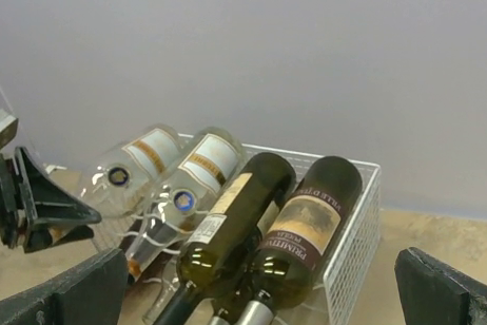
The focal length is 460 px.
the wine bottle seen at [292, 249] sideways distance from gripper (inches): 1.2 to the right
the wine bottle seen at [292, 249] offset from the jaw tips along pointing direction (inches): 7.2
